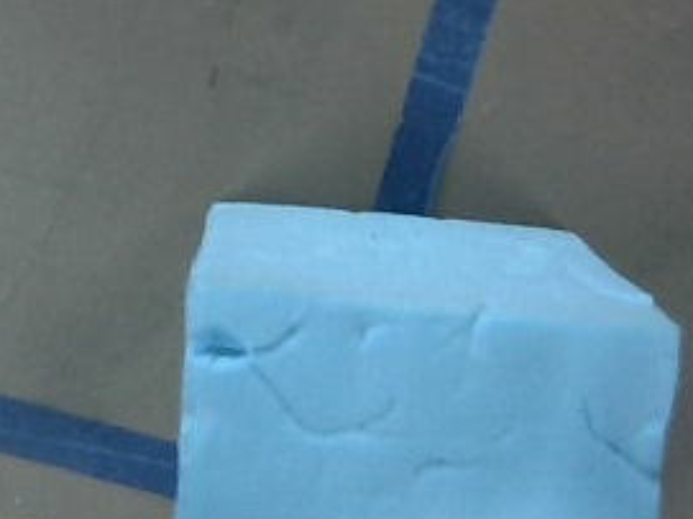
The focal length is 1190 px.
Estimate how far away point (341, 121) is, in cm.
19.7
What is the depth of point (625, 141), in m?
0.197
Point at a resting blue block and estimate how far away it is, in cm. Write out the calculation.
Pixel: (430, 402)
Edges: (180, 467), (657, 503)
Size in the image = sqrt((657 - 180)^2 + (503 - 467)^2) = 478 px
True size ≈ 5.7 cm
Depth = focal length * true size / size in the image = 1190 * 5.7 / 478 = 14.2 cm
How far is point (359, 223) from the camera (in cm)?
18.6
